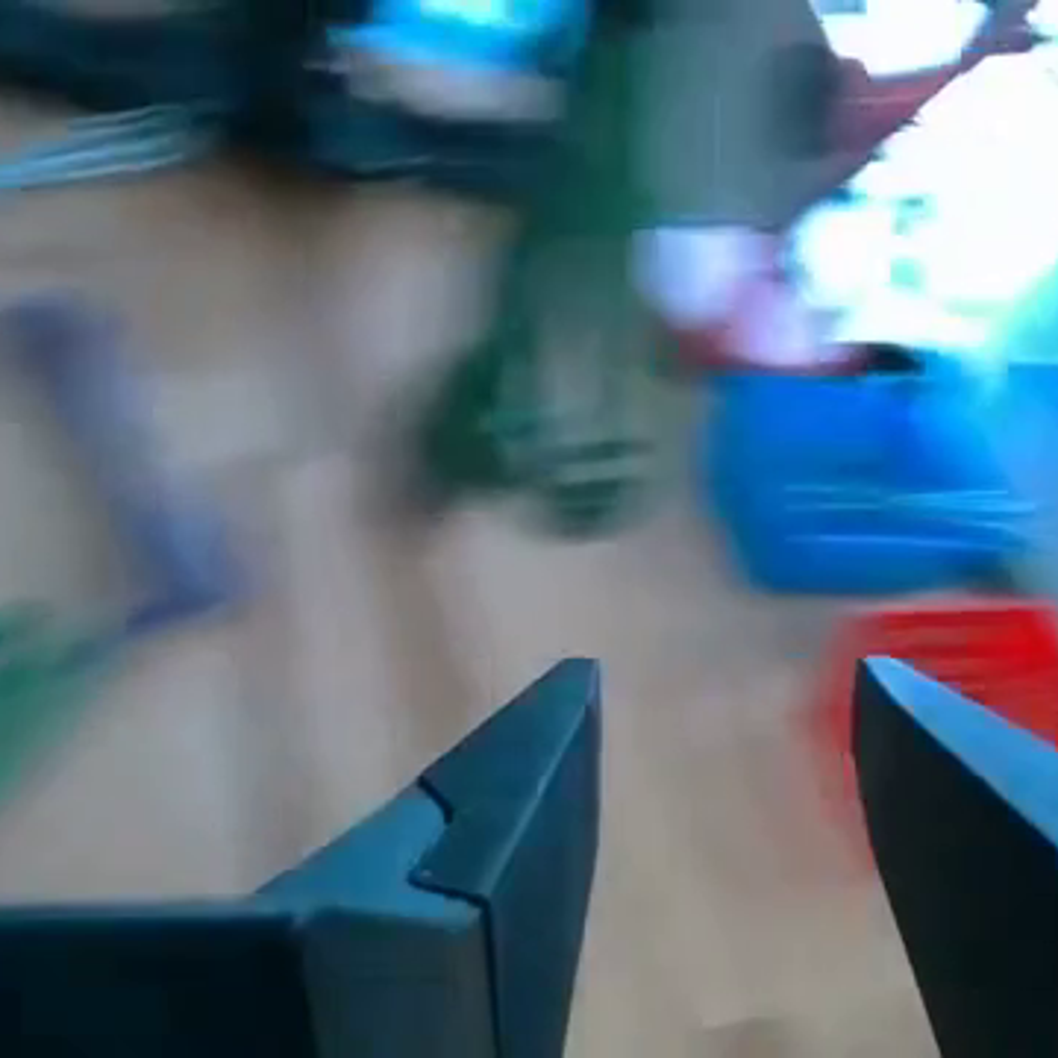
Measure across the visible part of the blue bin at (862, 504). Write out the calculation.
True size ≈ 12.3 cm
Edge pixels: (843, 377), (878, 592)
Size in the image = √((878 − 843)² + (592 − 377)²) = 218 px
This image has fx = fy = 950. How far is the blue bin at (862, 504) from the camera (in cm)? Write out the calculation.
Distance = focal length × true size ÷ size in the image = 950 × 12.3 ÷ 218 = 53.6 cm
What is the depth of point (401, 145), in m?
0.556
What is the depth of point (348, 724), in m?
0.331
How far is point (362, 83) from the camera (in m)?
0.553
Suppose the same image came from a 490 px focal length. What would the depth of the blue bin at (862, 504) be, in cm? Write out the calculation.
Distance = focal length × true size ÷ size in the image = 490 × 12.3 ÷ 218 = 27.6 cm
